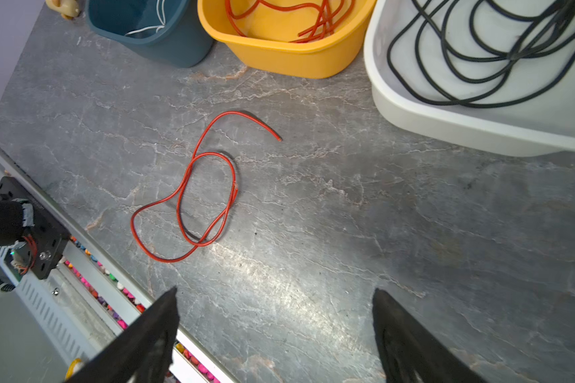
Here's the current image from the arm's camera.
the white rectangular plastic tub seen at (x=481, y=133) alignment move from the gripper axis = right by 12.6 cm, up by 4.8 cm
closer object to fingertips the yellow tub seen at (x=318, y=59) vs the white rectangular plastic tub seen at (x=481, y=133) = white rectangular plastic tub
